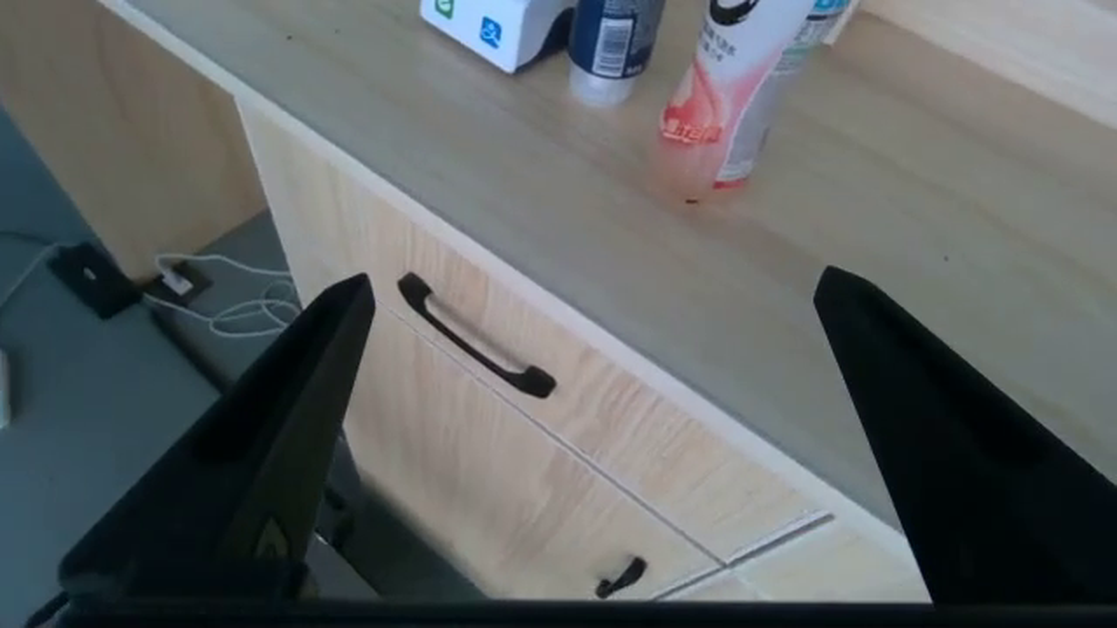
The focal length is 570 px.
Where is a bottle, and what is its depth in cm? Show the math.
Position in the image: (615, 32)
Opposite edges: (569, 53), (650, 53)
Apparent span = 650 − 569 = 81 px
Actual span ≈ 5.3 cm
Depth = focal length × actual span ÷ apparent span = 570 × 5.3 ÷ 81 = 37.3 cm
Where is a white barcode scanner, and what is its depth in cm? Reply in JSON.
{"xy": [513, 32], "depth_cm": 38.4}
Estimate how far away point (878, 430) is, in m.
0.099
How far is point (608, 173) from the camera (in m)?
0.374
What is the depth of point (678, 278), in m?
0.339
